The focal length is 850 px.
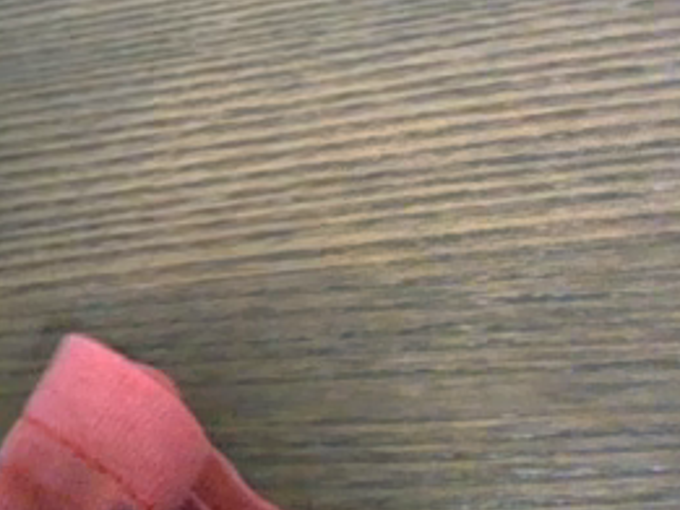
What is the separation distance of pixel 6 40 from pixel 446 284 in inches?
3.14

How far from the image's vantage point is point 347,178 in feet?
0.403

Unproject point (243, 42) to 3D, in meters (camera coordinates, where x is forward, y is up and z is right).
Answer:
(0.131, 0.033, -0.015)

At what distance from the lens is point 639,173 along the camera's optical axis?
12.4cm

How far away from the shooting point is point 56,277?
117 millimetres

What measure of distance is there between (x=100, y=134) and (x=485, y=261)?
2.30 inches

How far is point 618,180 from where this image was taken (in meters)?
0.123

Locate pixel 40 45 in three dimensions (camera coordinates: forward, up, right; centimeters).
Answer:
(13.1, 3.4, -4.8)

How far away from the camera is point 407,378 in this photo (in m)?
0.113

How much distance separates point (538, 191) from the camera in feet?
0.402

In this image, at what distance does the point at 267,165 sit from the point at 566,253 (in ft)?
0.136

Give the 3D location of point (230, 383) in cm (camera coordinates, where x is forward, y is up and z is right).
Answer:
(11.2, -1.7, -1.5)

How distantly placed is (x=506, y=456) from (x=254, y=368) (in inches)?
1.28

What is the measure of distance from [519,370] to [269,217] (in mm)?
38

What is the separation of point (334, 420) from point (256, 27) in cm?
6.2

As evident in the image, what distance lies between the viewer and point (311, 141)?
12.5 cm

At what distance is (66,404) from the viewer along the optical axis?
10.6 centimetres

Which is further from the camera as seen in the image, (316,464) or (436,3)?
(436,3)

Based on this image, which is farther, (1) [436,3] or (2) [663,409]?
(1) [436,3]

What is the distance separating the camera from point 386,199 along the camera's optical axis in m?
0.122
